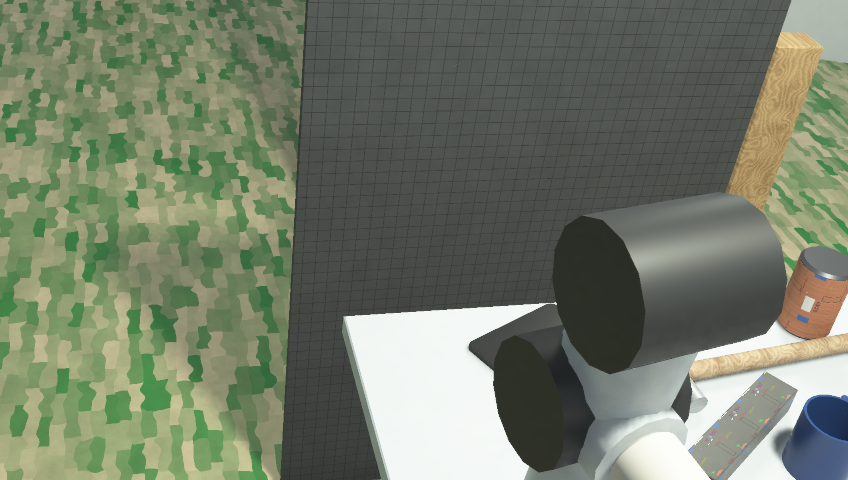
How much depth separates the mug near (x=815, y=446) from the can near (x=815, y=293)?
0.21 meters

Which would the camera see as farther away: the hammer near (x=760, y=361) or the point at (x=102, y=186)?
The point at (x=102, y=186)

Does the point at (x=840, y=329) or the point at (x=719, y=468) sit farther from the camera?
The point at (x=840, y=329)

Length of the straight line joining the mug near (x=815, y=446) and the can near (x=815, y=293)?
0.27 meters

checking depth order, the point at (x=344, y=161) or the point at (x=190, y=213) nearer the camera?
The point at (x=344, y=161)

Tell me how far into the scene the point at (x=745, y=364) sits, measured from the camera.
1.28 meters

